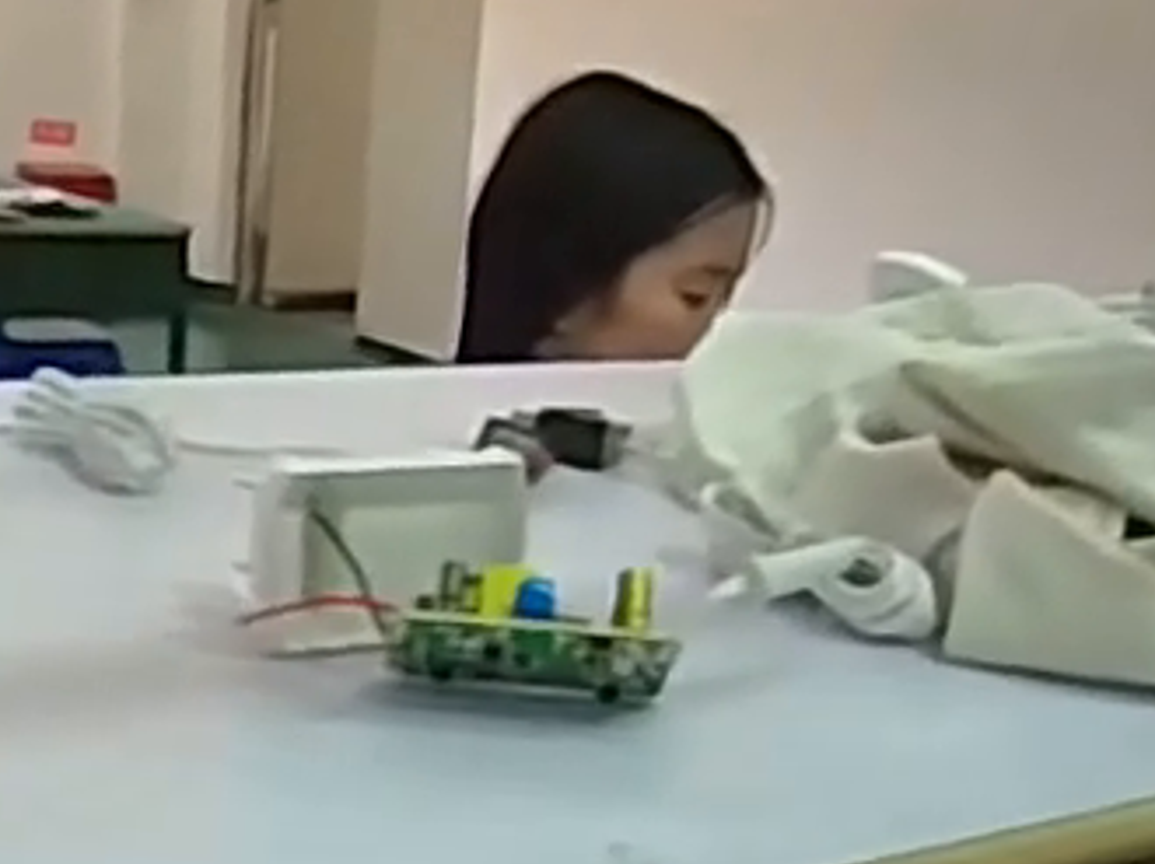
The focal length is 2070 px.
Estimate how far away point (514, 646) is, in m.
0.384
